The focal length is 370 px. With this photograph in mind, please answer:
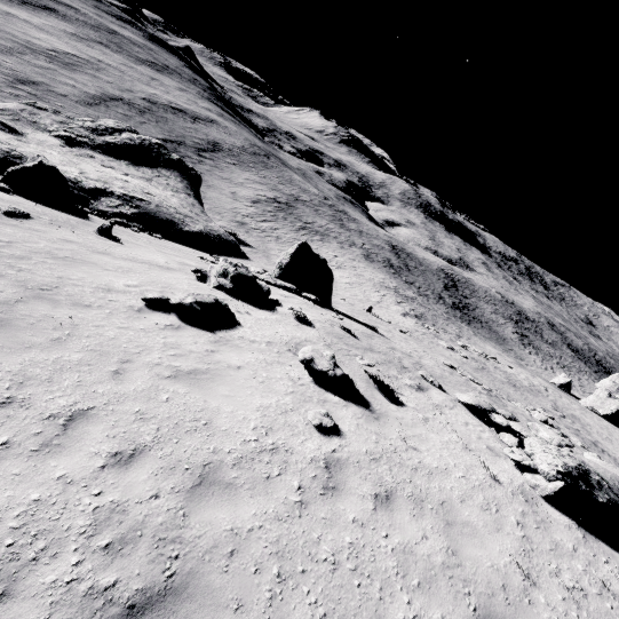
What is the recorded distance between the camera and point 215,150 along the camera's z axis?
70.1 m

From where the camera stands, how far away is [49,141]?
30.1 meters

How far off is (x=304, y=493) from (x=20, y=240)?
10.3 meters

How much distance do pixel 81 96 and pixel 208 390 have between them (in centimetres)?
6849

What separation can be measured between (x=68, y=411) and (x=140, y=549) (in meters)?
2.53

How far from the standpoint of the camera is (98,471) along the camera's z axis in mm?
4863

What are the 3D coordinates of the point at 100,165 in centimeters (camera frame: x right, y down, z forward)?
(-1814, -1248, 3057)

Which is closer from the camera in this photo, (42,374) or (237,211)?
(42,374)

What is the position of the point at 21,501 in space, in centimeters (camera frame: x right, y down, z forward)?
(-345, 230, 421)

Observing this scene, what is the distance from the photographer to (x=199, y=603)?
4035 mm

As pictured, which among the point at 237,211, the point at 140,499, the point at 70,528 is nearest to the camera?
the point at 70,528

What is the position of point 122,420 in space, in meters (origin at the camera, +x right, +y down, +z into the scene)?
(-3.00, 1.78, 5.74)

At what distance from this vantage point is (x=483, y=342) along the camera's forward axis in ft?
179

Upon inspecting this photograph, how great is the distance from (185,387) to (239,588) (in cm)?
358

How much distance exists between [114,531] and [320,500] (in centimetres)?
292

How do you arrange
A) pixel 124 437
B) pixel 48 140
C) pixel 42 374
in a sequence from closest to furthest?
pixel 124 437 → pixel 42 374 → pixel 48 140

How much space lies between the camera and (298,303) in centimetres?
1455

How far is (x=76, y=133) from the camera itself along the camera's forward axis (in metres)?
33.6

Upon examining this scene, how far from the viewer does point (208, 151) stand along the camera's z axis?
221ft

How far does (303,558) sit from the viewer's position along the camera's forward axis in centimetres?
491

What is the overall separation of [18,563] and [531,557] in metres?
7.37

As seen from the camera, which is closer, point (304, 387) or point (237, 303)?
point (304, 387)

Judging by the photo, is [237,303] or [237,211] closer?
[237,303]
